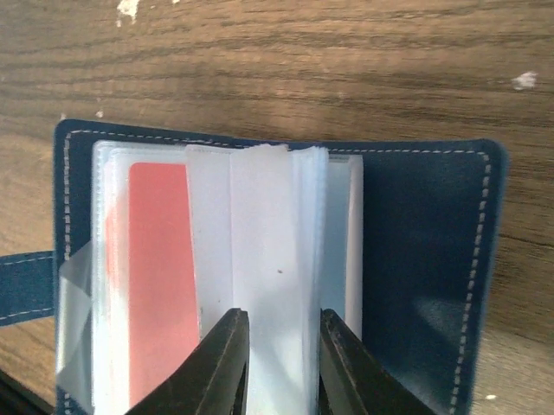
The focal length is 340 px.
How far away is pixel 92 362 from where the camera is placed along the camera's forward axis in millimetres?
105

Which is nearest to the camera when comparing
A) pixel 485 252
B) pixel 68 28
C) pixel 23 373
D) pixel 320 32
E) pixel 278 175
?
pixel 278 175

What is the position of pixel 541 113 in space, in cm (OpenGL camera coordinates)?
(8.0, 2.8, -10.1)

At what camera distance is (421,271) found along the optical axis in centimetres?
11.4

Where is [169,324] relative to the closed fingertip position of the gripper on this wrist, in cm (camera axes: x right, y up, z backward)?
(-3.5, -0.2, -1.0)

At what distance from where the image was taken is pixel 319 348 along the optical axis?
8.6cm

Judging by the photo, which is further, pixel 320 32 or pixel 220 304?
pixel 320 32

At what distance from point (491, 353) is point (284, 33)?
139 mm

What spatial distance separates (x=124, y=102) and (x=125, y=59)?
0.072ft

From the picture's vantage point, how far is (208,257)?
98 mm

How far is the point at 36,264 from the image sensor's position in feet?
0.322

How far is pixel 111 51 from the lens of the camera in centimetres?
17.8

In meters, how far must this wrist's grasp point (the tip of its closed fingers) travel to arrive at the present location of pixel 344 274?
0.029

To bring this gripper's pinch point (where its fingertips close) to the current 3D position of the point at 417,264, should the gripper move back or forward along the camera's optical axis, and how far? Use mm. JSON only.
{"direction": "forward", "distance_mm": 19}

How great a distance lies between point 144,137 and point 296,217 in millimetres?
57

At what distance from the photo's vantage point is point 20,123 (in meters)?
0.220

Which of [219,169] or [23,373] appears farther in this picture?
[23,373]

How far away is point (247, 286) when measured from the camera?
0.092 metres

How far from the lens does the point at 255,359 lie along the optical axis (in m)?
0.091

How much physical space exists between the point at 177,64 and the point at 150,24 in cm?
2.8

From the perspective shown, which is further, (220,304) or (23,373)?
(23,373)

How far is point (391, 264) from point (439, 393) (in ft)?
0.154

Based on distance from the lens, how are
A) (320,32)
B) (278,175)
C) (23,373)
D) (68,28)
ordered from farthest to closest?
1. (23,373)
2. (68,28)
3. (320,32)
4. (278,175)

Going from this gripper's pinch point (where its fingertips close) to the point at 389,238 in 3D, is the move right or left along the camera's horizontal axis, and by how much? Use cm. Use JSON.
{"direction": "right", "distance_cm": 3.8}

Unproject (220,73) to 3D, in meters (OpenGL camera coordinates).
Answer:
(-0.024, 0.060, -0.149)

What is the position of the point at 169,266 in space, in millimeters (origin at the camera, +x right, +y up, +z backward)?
(-33, -18, -104)

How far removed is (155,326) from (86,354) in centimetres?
2.3
